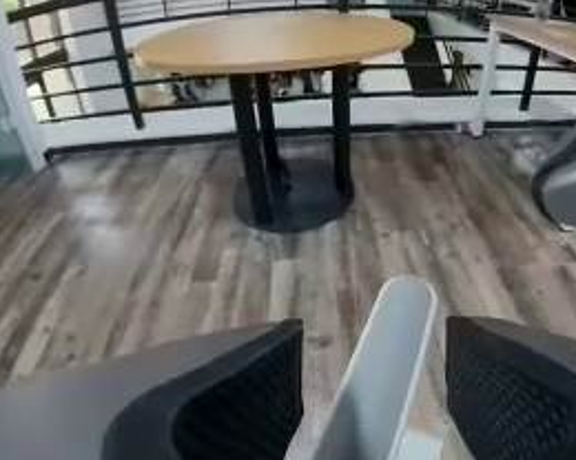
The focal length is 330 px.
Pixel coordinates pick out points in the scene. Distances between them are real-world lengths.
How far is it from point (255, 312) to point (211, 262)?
0.30 m

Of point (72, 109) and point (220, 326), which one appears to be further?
point (72, 109)

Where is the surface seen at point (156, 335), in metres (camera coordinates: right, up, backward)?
(-0.430, -0.345, -1.110)

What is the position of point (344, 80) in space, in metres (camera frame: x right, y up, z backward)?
(0.197, 0.559, -1.156)

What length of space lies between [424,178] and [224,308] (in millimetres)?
1091

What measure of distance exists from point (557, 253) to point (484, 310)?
453mm

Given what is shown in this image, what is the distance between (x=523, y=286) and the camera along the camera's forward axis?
1.00 meters

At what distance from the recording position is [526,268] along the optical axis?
1.05 metres

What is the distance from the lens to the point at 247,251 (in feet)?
4.38

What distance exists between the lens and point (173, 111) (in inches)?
88.68

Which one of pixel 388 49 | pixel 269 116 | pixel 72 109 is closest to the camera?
pixel 388 49

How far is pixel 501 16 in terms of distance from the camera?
1.32 meters

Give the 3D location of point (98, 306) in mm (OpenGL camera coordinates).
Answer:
(-690, -290, -1217)

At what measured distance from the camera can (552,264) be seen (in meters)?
1.03

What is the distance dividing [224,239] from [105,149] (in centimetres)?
131.7

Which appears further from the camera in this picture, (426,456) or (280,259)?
(280,259)

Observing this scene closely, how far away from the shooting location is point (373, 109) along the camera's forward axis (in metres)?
2.01

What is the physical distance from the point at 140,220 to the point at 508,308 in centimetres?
154.0

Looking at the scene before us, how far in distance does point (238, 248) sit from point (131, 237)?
0.50m

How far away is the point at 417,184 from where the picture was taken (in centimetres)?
151.3

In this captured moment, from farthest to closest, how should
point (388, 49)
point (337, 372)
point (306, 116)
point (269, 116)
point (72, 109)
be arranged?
point (72, 109)
point (306, 116)
point (269, 116)
point (337, 372)
point (388, 49)

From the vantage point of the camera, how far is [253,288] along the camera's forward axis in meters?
1.20

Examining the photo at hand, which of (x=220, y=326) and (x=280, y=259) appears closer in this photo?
(x=220, y=326)
